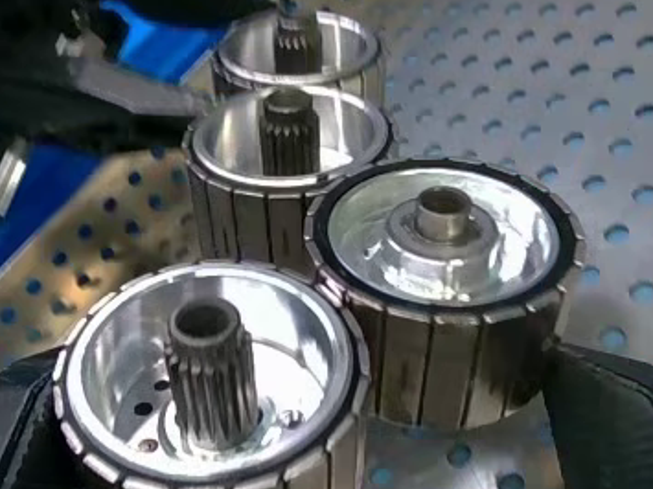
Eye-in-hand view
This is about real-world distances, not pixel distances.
| distance between the point at (528, 346) and the point at (626, 94) | 0.16 m |
| closest to lens, the point at (151, 469) or the point at (528, 346) | the point at (151, 469) |
| farther of the point at (442, 322) and the point at (626, 94) | the point at (626, 94) |
| further back: the point at (286, 102) or the point at (462, 151) | the point at (462, 151) |
| 3D distance between the point at (462, 151) and the point at (286, 102) | 0.13 m |
| viewer distance to the point at (633, 453) | 0.08 m |
| the point at (633, 453) ↔ the point at (442, 322) distance | 0.03 m |
